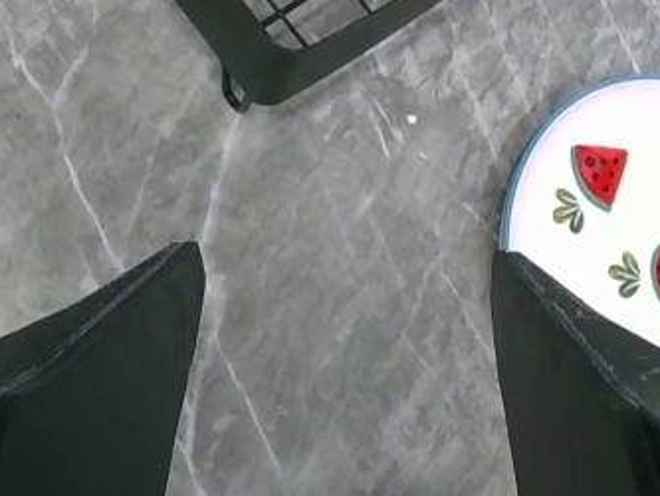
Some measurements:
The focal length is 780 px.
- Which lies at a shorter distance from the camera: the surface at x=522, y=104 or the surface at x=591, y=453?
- the surface at x=591, y=453
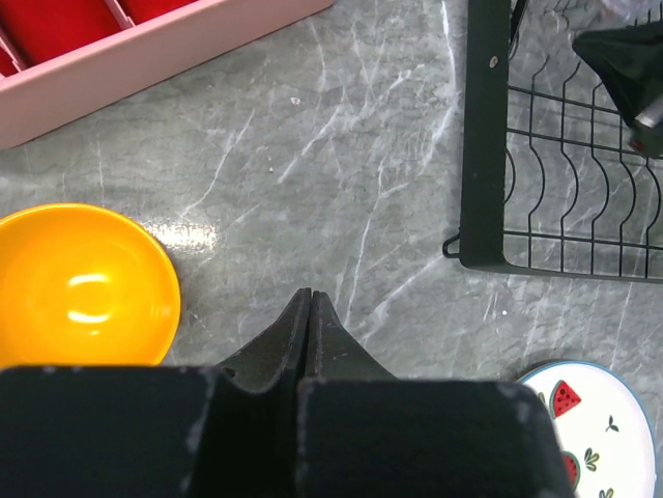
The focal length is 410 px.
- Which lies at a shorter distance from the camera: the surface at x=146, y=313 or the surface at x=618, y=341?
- the surface at x=146, y=313
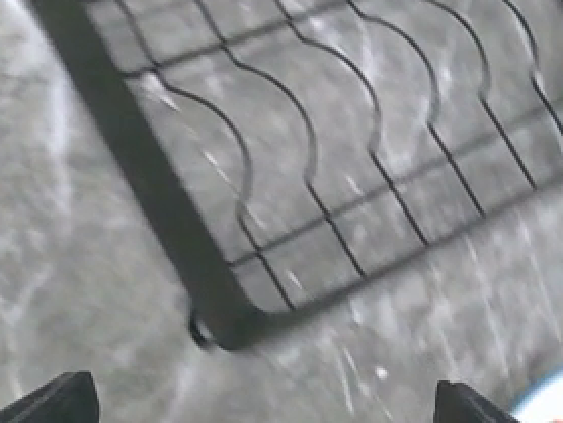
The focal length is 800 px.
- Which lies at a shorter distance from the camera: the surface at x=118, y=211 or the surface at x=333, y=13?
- the surface at x=118, y=211
